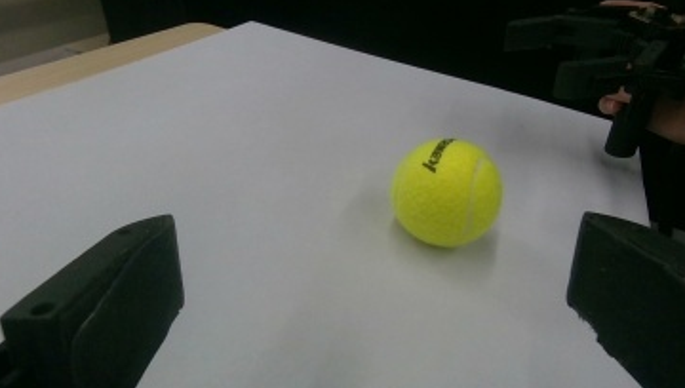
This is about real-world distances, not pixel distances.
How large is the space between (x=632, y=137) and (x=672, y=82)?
10.2 cm

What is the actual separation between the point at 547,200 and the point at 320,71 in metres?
0.276

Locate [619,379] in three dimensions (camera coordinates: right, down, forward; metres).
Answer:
(0.139, 0.093, 0.207)

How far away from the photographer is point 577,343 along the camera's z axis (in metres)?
0.221

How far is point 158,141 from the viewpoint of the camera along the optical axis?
0.320 metres

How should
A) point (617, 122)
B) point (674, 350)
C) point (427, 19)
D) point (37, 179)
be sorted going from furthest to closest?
point (427, 19), point (617, 122), point (37, 179), point (674, 350)

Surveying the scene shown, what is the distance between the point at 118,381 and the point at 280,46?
1.644ft

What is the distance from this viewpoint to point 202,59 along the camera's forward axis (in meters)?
0.454

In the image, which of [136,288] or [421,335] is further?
[421,335]

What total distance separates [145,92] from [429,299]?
315 millimetres

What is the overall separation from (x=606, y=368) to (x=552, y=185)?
16.8cm

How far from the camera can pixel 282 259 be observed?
0.242 metres

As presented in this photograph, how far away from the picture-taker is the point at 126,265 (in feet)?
0.226

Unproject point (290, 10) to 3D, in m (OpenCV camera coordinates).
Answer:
(-0.135, -0.470, 1.064)

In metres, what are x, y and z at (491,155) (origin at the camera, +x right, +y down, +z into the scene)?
(0.132, -0.034, 0.371)

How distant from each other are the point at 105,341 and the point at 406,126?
1.165 ft

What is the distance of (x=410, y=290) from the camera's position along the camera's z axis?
23.6 centimetres

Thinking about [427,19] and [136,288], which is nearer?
[136,288]

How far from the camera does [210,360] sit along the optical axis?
187 millimetres

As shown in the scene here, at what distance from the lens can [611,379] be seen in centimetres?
20.6

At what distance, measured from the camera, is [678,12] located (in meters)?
0.294

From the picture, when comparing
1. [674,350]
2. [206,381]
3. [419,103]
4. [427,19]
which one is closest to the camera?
[674,350]
